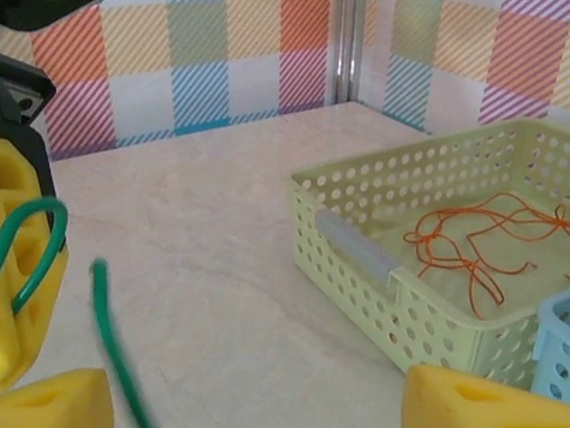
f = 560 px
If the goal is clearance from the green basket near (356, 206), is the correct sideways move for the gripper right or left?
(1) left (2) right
(1)
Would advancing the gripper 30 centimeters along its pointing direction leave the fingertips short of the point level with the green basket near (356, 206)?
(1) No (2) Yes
(2)
